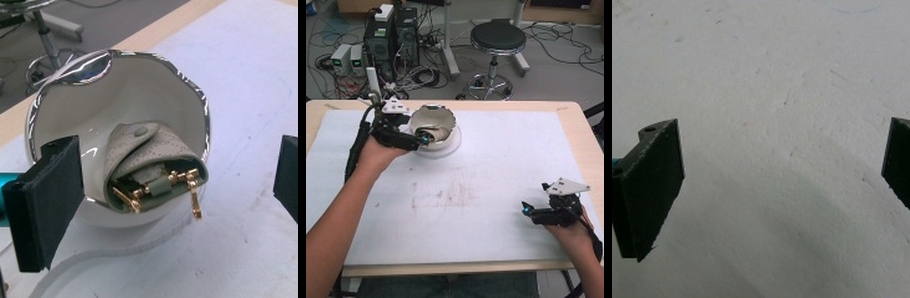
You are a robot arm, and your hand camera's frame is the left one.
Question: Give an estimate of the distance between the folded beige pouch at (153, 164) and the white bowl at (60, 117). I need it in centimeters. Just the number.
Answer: 9.1

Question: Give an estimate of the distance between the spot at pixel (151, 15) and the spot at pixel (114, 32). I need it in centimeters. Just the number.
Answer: 30.2

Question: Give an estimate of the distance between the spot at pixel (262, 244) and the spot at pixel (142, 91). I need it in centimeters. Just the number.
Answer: 16.5

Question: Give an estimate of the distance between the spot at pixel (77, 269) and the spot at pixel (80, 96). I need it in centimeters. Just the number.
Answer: 13.8

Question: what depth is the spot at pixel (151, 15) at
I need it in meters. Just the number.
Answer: 1.743

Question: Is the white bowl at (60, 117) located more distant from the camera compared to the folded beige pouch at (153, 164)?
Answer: Yes.

